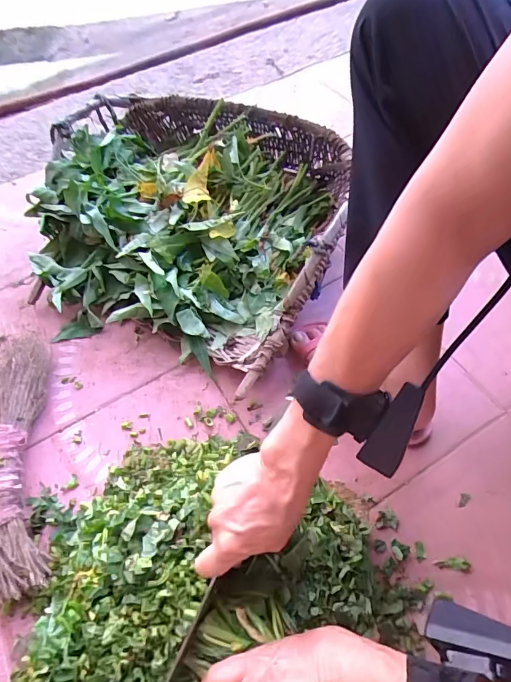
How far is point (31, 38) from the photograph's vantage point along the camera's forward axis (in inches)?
53.62

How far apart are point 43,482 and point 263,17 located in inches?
66.05

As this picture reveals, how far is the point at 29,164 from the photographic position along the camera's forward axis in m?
0.941

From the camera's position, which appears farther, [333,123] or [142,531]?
[333,123]

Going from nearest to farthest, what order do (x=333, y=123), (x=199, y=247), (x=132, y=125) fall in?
(x=199, y=247), (x=132, y=125), (x=333, y=123)

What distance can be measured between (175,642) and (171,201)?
545 millimetres

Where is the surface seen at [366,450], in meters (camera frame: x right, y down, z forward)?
(0.082, 0.080, 0.309)

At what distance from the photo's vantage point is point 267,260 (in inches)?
24.63

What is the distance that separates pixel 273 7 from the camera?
5.018 feet

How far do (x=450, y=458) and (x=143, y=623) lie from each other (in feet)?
1.259

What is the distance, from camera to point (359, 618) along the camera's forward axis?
0.373m

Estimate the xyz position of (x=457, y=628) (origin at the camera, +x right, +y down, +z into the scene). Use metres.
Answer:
(0.130, 0.186, 0.271)

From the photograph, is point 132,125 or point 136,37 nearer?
point 132,125

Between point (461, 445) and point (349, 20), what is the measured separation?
1.510 meters

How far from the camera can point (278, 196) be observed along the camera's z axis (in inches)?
26.16

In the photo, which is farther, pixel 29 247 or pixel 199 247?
pixel 29 247

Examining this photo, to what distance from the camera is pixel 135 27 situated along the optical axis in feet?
4.563

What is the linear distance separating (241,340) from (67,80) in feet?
3.989

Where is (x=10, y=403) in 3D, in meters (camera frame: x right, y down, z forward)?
(-0.319, 0.081, 0.544)

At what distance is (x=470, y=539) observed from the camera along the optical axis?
467mm

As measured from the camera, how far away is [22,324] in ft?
2.222

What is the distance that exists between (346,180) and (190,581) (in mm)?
623

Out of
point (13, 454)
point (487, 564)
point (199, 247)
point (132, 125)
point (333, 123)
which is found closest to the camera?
point (487, 564)
